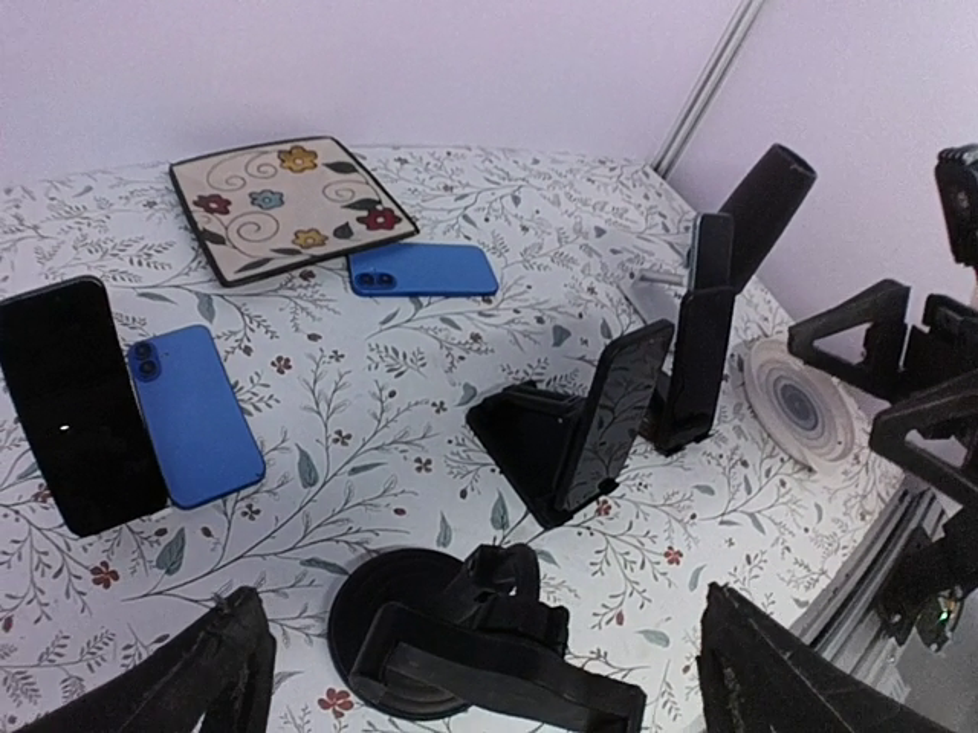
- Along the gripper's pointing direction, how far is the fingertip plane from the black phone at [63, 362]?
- Still 0.13 m.
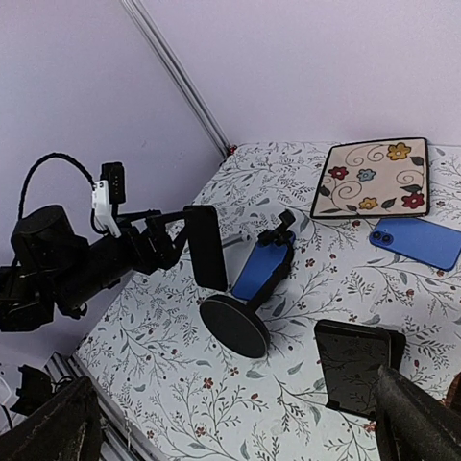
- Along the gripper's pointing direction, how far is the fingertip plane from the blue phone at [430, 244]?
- Still 0.31 m.
